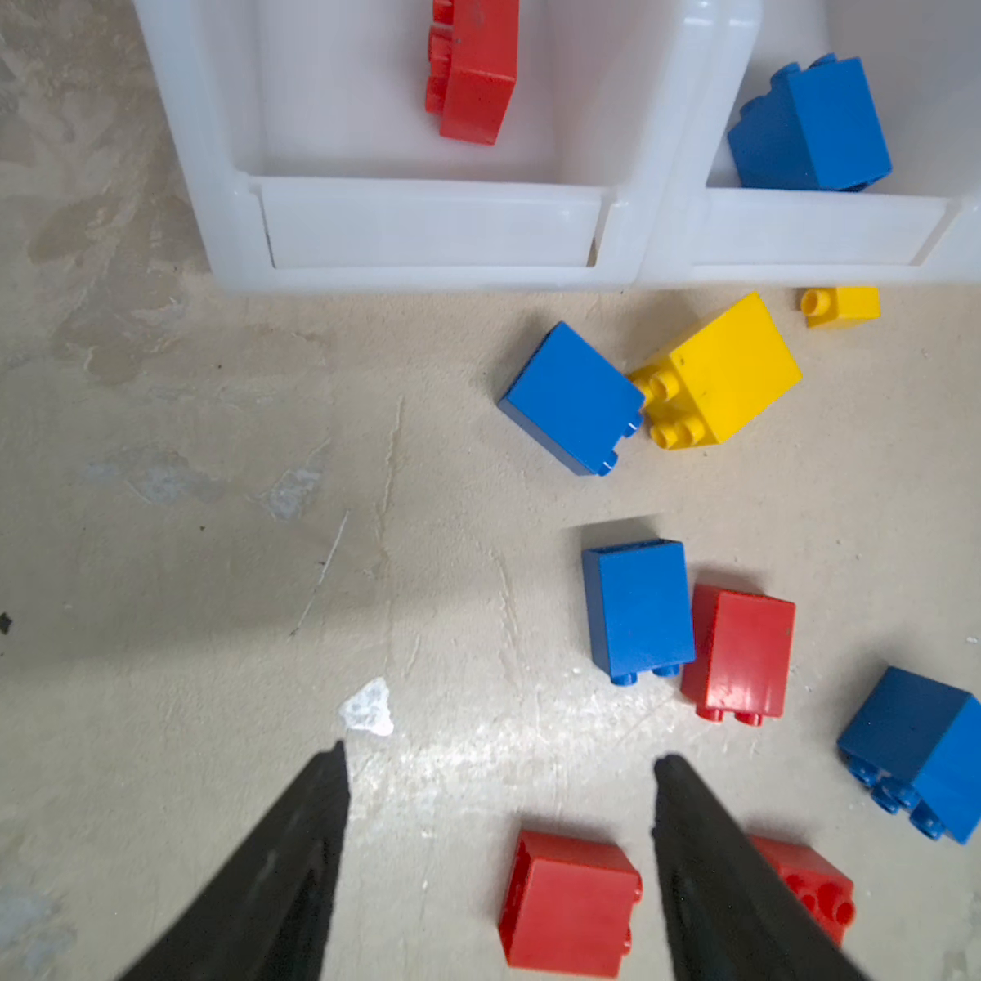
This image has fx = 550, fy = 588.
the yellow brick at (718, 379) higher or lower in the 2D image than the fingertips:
higher
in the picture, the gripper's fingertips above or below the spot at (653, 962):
above
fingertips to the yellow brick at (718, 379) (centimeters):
7 to the right; 3 up; 11 forward
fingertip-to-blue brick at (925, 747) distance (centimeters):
18
